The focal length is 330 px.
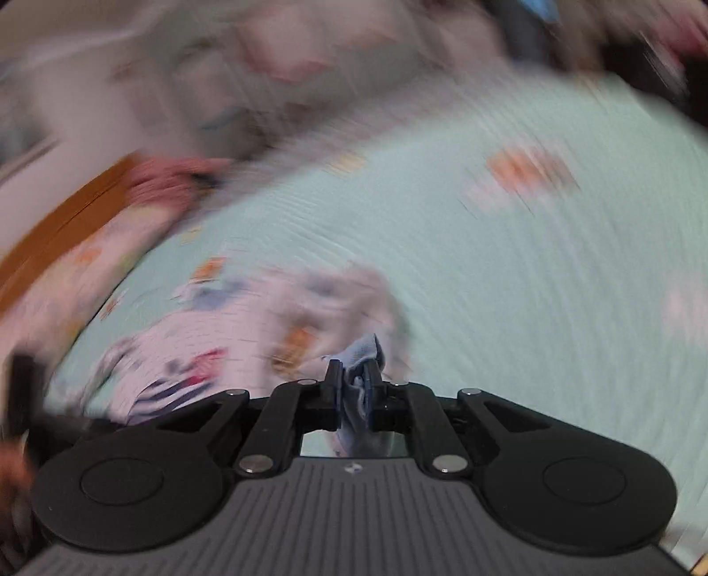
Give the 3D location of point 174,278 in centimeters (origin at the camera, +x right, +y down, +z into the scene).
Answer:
(-43.1, -3.1, 70.1)

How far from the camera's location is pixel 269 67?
196.4 centimetres

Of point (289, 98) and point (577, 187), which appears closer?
point (577, 187)

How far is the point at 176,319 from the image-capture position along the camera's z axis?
0.47m

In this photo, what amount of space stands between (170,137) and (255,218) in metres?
2.20

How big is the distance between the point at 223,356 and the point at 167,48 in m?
2.94

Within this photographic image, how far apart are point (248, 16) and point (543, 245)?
2589 millimetres

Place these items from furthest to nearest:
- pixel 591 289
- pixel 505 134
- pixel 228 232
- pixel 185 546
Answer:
pixel 228 232
pixel 505 134
pixel 591 289
pixel 185 546

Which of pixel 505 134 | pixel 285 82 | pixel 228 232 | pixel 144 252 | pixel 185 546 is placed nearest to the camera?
pixel 185 546

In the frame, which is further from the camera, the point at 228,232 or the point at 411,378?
the point at 228,232

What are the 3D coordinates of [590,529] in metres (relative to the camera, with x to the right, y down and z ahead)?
(0.037, 0.038, 0.032)

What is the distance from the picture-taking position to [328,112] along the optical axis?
7.129 ft

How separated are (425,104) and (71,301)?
4.350ft

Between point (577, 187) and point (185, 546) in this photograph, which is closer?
point (185, 546)

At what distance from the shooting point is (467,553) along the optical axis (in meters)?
0.03

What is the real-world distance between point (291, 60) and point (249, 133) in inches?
27.42

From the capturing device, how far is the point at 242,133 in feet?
7.75

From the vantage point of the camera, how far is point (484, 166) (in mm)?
396

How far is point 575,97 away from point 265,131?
2378 mm

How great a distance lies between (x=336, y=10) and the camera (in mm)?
1629

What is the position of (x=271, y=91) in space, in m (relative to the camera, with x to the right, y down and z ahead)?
(-0.634, -1.494, 2.096)

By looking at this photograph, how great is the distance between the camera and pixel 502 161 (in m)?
0.38

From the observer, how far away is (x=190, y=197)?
141.7 centimetres
